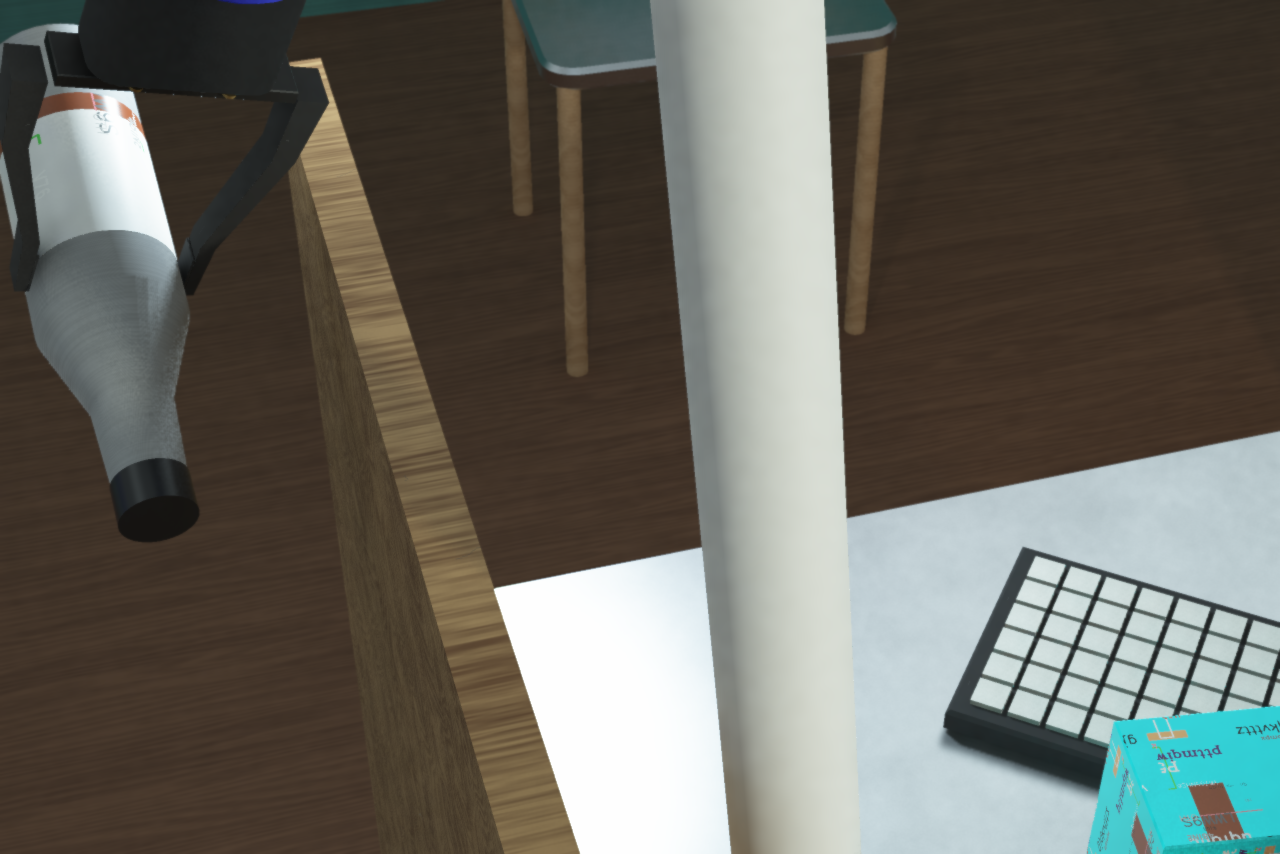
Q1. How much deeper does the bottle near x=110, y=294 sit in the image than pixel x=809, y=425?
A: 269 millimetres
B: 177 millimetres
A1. A

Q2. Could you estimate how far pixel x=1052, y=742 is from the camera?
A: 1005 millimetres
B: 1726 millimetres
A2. A

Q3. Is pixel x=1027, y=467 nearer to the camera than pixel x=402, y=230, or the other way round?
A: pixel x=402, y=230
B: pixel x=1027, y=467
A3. B

